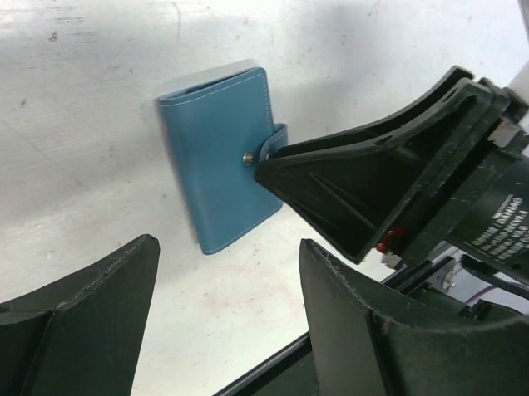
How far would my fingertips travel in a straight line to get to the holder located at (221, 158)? Close to 8.5 centimetres.
